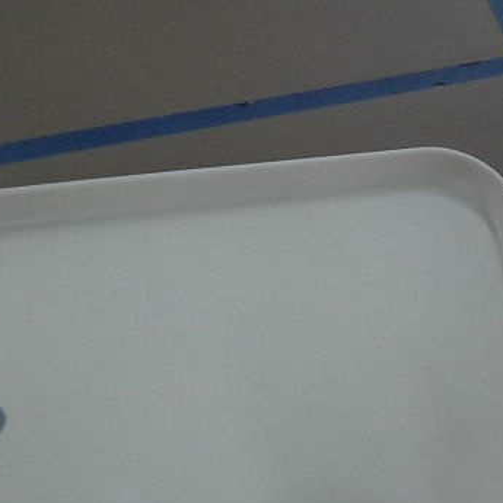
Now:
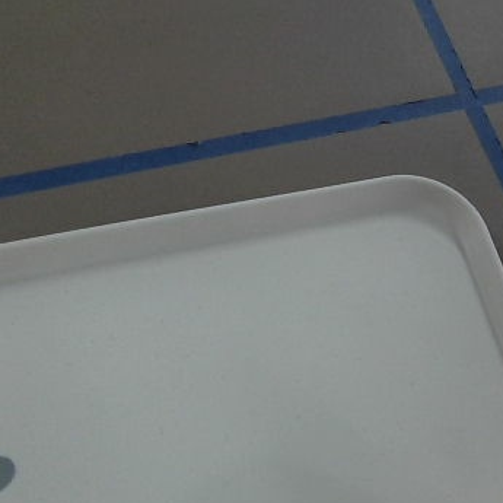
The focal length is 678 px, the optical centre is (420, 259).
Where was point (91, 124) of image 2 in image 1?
[138, 82]
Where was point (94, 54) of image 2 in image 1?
[141, 12]
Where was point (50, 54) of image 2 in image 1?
[96, 11]
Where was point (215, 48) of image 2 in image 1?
[264, 7]
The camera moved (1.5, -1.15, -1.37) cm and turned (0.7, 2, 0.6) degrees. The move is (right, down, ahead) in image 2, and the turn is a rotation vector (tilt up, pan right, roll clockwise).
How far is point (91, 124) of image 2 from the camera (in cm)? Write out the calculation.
Match in image 1: (138, 82)
Lens distortion: small
With the camera's turn undone = (138, 82) rotated by (-0.7, -2, -0.6) degrees = (109, 91)
Shift in y = 91 - 124 = -33 px
Pixels from centre = 91 - 259 = -168 px
Depth = (focal length * move down - pixels from centre * move ahead) / shift = (678 * (-1.15) - (-168) * (-1.37)) / (-33) = (-779.7 - 230.16) / (-33) = -1009.86 / (-33) = 30.6 cm
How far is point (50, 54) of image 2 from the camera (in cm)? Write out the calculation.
Match in image 1: (96, 11)
Lens distortion: small
With the camera's turn undone = (96, 11) rotated by (-0.7, -2, -0.6) degrees = (65, 20)
Shift in y = 20 - 54 = -34 px
Pixels from centre = 20 - 259 = -239 px
Depth = (focal length * move down - pixels from centre * move ahead) / shift = (678 * (-1.15) - (-239) * (-1.37)) / (-34) = (-779.7 - 327.43) / (-34) = -1107.13 / (-34) = 32.6 cm
